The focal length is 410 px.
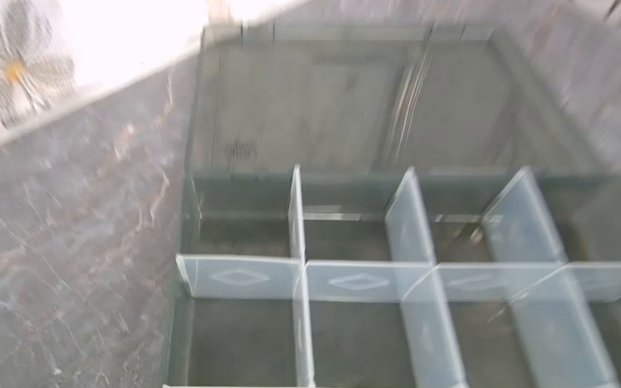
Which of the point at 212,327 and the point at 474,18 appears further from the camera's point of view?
the point at 474,18

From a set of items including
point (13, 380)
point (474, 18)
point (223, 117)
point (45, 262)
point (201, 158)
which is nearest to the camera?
point (13, 380)

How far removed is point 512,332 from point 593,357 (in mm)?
56

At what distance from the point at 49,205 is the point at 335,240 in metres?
0.214

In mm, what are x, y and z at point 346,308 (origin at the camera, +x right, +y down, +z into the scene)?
(21, 69, 269)

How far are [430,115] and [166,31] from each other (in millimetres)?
261

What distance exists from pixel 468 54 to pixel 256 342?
33.3cm

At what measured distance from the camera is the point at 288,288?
24.9cm

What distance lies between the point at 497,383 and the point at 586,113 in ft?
0.853

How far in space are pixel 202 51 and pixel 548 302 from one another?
32.5 centimetres

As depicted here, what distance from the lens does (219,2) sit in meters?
0.421

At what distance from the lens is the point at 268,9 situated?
452 mm

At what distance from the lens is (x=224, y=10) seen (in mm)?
430

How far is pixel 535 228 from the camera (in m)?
0.264

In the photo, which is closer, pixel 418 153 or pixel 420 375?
pixel 420 375

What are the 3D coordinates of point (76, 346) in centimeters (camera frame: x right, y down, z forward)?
(-14.6, 9.0, 23.1)

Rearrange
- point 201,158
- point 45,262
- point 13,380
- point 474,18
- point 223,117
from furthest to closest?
point 474,18, point 223,117, point 201,158, point 45,262, point 13,380

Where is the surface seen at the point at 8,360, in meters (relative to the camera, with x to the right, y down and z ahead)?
(-0.185, 0.096, 0.219)

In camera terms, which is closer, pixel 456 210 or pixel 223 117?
pixel 456 210

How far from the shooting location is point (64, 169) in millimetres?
297

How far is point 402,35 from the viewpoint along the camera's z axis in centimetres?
43.5

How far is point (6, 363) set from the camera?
218 millimetres

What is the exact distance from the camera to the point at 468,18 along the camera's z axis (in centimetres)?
46.7
